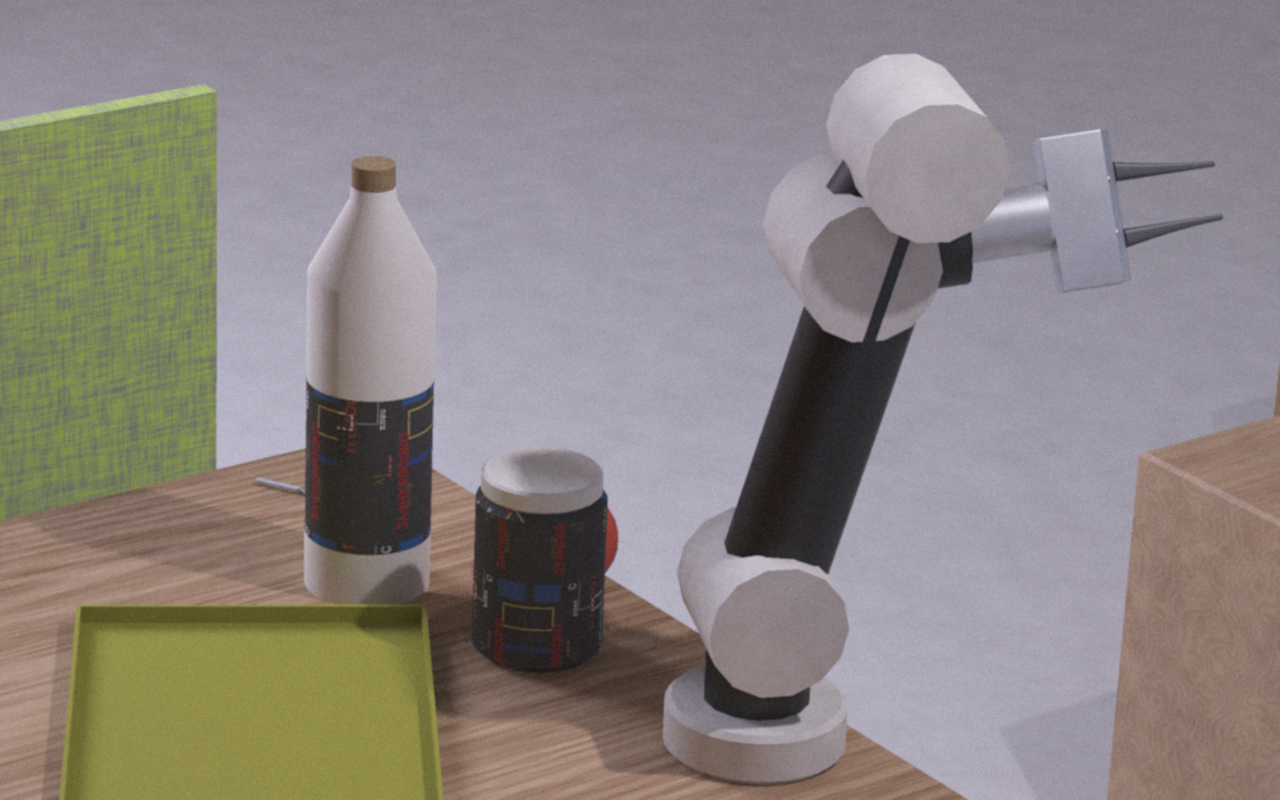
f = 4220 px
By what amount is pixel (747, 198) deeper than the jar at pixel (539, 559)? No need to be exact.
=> 2.9m.
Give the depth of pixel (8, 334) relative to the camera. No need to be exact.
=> 3.3m.
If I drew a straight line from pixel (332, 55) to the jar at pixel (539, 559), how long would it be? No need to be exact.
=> 3.5m.
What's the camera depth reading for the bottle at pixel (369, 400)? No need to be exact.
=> 2.9m.
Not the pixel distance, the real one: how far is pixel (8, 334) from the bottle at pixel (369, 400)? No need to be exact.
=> 0.5m.
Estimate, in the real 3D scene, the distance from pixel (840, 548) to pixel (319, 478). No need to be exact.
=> 1.8m.
